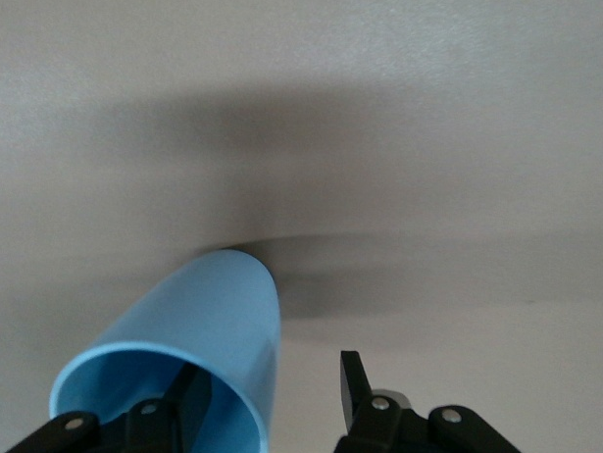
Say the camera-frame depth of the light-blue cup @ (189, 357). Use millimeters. 117 millimeters
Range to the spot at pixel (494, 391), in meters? 0.237 meters
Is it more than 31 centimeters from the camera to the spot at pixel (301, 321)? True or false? False
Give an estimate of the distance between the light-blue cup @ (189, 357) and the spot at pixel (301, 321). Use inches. 4.8 inches
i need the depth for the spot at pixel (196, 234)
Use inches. 8.7 inches
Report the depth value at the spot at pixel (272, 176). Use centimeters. 20.5 centimeters
